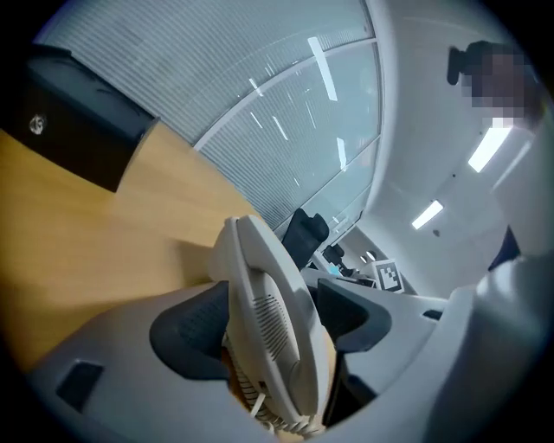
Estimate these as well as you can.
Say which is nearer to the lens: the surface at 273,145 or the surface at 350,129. surface at 273,145
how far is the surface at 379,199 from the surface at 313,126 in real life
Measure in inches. 148.9
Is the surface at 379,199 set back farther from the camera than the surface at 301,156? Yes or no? Yes
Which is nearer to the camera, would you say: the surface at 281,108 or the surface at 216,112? surface at 216,112
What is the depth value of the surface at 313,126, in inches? 31.3
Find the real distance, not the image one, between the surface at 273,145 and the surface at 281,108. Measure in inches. 9.2
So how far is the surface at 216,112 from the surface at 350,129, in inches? 43.5
